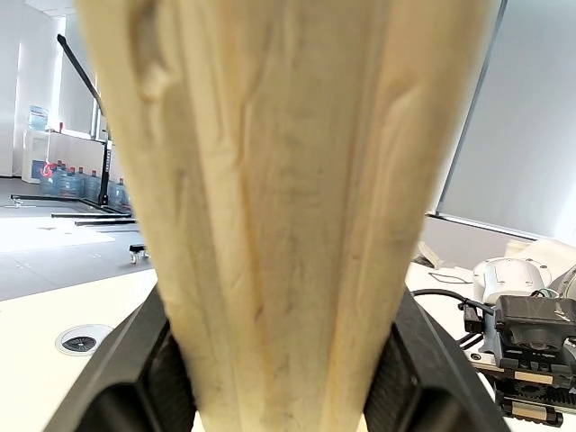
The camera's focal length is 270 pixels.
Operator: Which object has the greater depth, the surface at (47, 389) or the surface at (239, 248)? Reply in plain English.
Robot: The surface at (47, 389), I'd say.
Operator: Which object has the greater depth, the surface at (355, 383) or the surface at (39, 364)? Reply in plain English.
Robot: The surface at (39, 364), I'd say.
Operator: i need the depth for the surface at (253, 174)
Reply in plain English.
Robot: Around 1.7in.
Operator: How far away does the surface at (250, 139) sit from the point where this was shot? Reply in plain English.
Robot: The surface at (250, 139) sits about 1.6in away.
